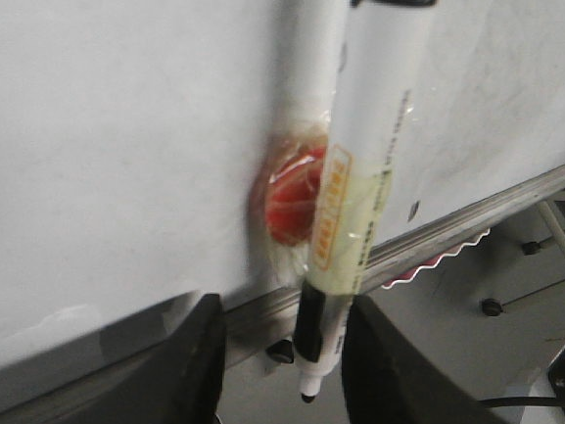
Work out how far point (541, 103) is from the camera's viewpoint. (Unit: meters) Around 0.243 meters.
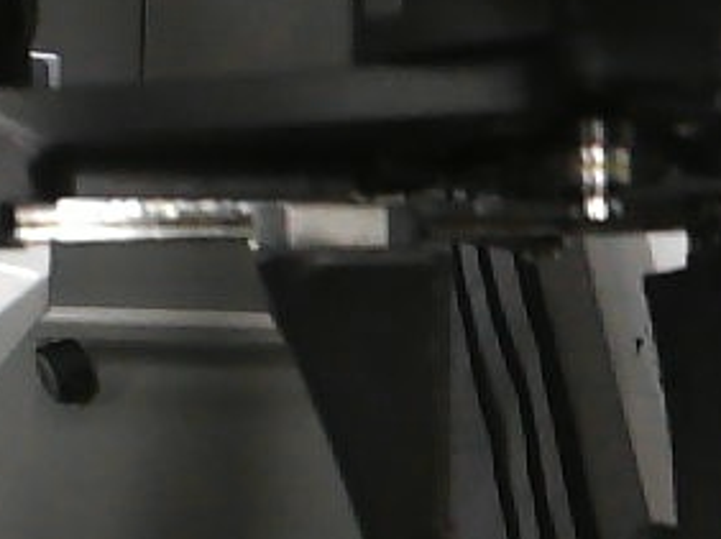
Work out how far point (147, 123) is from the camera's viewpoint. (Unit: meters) Around 0.167 meters.
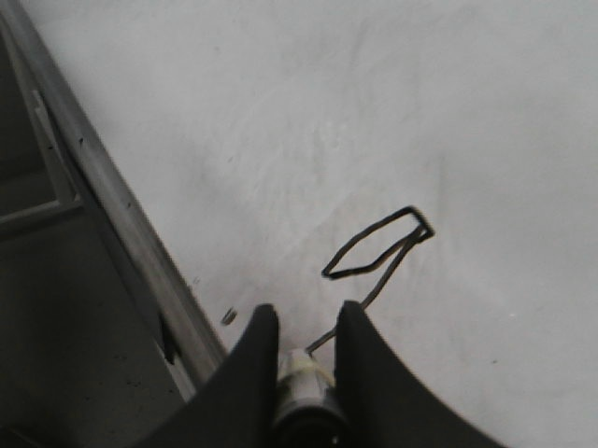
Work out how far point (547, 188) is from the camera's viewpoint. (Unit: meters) Around 0.169 meters.
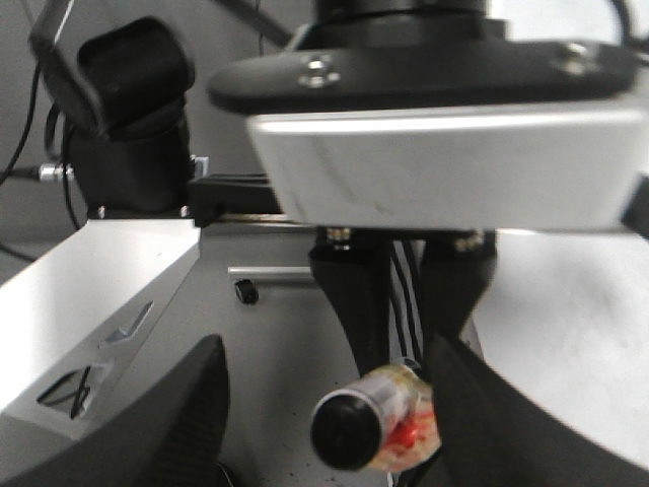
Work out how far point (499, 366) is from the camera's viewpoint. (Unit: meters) Around 0.250 meters.
